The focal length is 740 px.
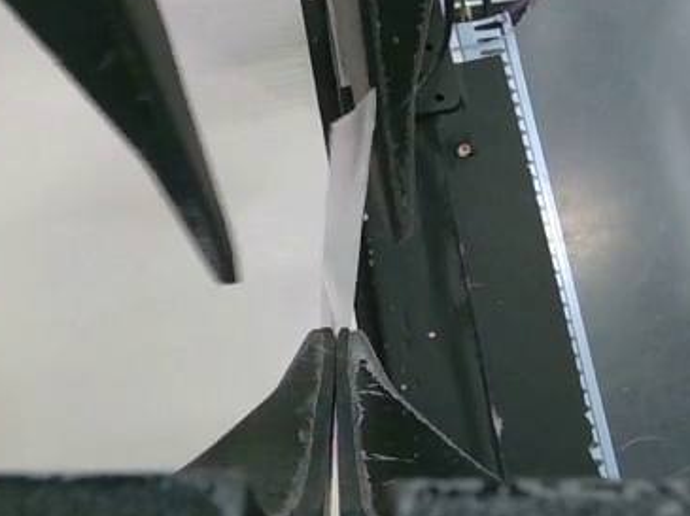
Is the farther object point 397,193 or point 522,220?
point 522,220

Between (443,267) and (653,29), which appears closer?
(443,267)

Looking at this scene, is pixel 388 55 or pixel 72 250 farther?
pixel 72 250

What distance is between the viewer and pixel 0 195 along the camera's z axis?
0.513m

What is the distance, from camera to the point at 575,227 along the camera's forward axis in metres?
0.493

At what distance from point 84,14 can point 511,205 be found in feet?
1.315

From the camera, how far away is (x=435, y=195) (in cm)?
50.0

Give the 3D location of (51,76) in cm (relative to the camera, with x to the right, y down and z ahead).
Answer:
(-21.4, -13.3, 53.7)

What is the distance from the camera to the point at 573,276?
48.3cm

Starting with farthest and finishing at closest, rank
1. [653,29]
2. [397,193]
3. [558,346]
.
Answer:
[653,29] → [558,346] → [397,193]

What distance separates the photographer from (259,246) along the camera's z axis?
49.8 centimetres

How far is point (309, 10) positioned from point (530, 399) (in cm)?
32.0

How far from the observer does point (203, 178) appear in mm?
164

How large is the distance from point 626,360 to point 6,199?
43.0 centimetres

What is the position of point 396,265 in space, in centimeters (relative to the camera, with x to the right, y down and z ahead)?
(3.4, 0.5, 48.9)

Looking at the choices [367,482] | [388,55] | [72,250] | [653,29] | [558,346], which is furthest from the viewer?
[653,29]

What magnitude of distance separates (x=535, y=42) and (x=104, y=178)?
32.2cm

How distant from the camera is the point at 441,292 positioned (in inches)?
19.01

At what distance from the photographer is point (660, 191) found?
1.635 ft

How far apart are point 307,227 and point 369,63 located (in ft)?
1.176

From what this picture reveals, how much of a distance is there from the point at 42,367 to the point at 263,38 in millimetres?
277

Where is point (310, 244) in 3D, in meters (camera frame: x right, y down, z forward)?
(-0.023, -0.009, 0.498)

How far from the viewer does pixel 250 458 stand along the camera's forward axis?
3.33 inches
